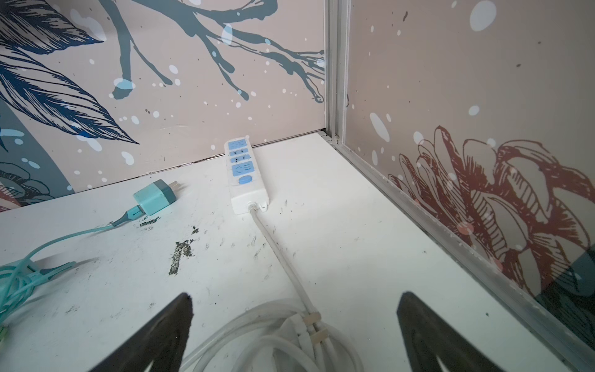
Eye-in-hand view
Identify whichever of the spot at (207, 192) and the spot at (328, 245) lies farther from the camera.
The spot at (207, 192) is the more distant one.

Tell me the distance from the viewpoint to the spot at (401, 108). Give it in centimeters.
Maybe 32.8 centimetres.

Please report the distance between the lens and the spot at (225, 233). Give it in centimeters.
The depth is 27.6 centimetres.

Depth-wise, how much farther is the spot at (157, 194) than the spot at (180, 341)? Give it in centimeters.
The spot at (157, 194) sits 22.7 centimetres further back.

Let me know the depth of the spot at (461, 217). Give it in centimeters.
Estimated at 27.9 centimetres.

Measure the spot at (157, 194) to the spot at (328, 245), straight line. Give it in centimeters.
It comes to 25.9 centimetres.

Please determine how far apart the spot at (180, 341) and the spot at (225, 233) are. Give it in centimeters.
I'd say 19.8 centimetres.

how far is the spot at (461, 217) from the spot at (401, 108) in real life
Give it in centimeters.
17.1 centimetres

